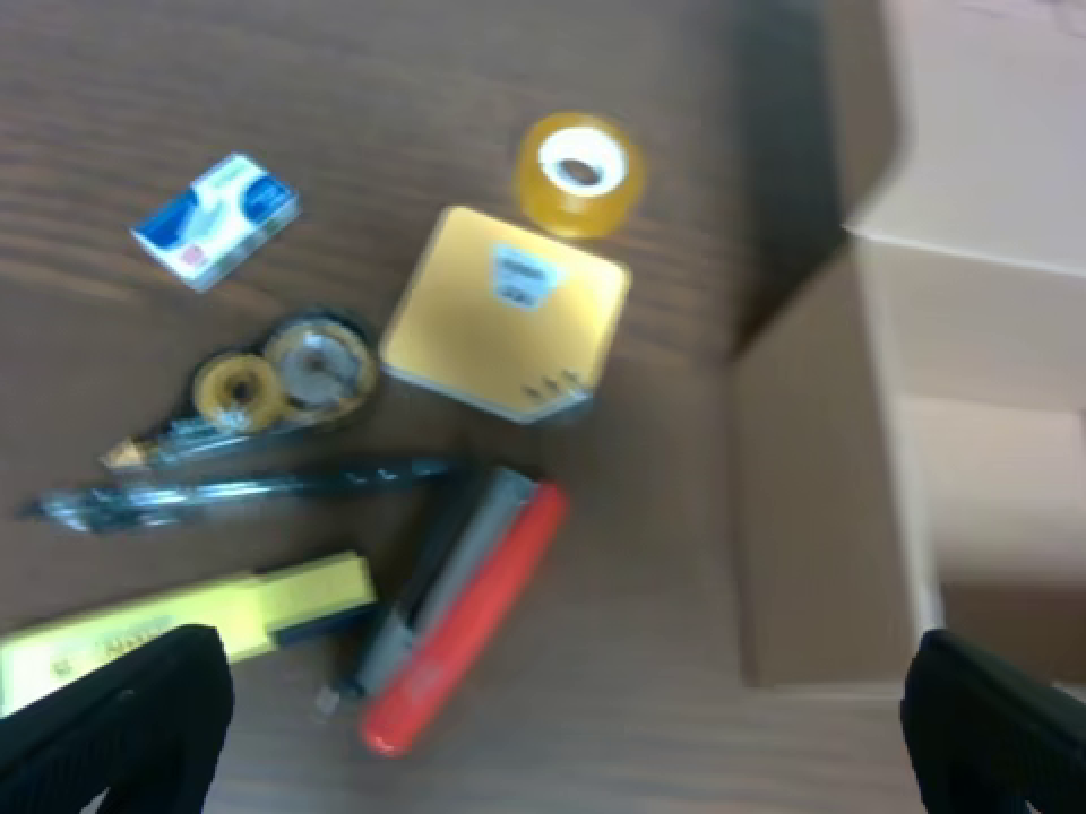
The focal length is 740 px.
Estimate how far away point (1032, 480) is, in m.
0.333
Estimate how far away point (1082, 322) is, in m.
0.274
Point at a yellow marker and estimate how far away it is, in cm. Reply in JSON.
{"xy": [252, 607], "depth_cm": 23.3}
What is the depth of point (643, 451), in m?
0.297
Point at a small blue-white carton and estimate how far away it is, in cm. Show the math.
Position in the image: (236, 204)
Edges: (165, 263), (270, 176)
Size in the image = sqrt((270 - 165)^2 + (263 - 176)^2) = 136 px
Real size ≈ 5.2 cm
Distance from the camera = focal length * real size / size in the image = 740 * 5.2 / 136 = 28.3 cm
